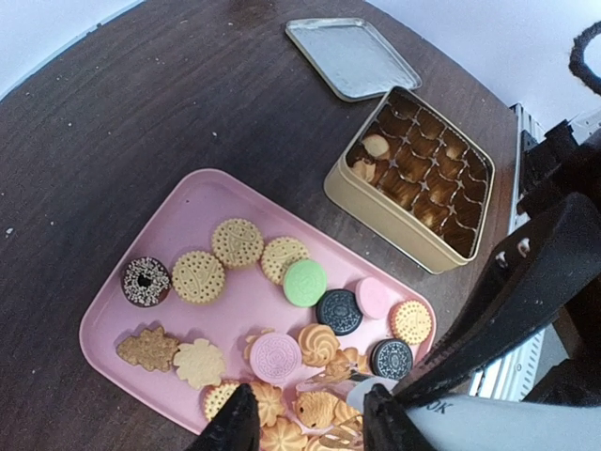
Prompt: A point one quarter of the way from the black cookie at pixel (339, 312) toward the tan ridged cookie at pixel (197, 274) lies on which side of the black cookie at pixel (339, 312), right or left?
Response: Left.

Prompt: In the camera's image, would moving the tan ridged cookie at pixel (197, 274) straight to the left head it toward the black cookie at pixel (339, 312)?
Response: No.

